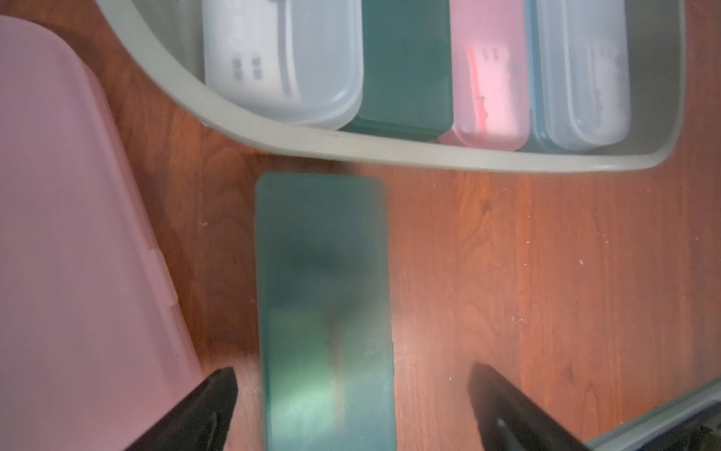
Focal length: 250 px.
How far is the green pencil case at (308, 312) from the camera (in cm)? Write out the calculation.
Real size ≈ 7.0 cm
Endpoints: (258, 315), (389, 308)
Size in pixels = √((389 − 258)² + (315 − 308)²) = 131 px
Distance from the camera = focal length × real size / size in pixels = 250 × 7.0 / 131 = 13.4 cm
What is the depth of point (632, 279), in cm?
26.6
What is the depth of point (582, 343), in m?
0.235
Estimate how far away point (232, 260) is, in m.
0.135
